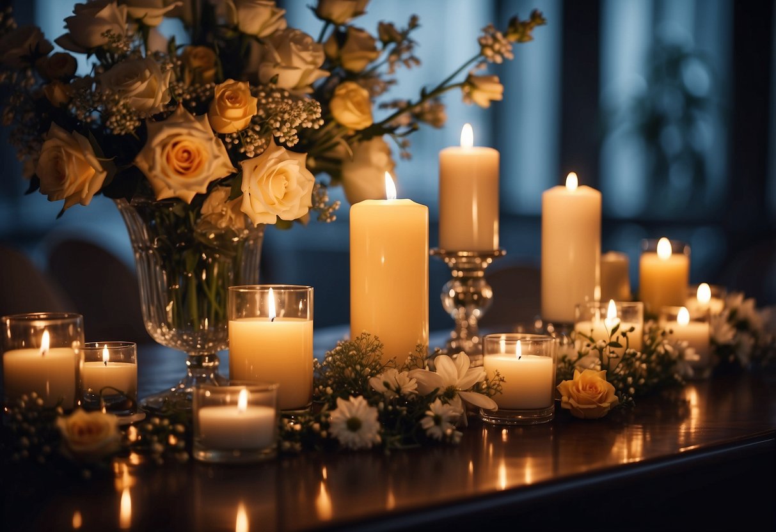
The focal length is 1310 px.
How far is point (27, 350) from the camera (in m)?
1.156
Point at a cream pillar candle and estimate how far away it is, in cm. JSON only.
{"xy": [390, 273], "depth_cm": 126.6}
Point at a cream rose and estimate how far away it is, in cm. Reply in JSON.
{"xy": [182, 156], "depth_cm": 117.9}
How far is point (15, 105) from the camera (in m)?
1.290
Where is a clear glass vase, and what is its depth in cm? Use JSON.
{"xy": [189, 284], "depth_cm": 130.6}
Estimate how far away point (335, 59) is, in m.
1.410
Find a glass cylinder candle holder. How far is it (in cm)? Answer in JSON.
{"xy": [272, 341], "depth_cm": 119.1}
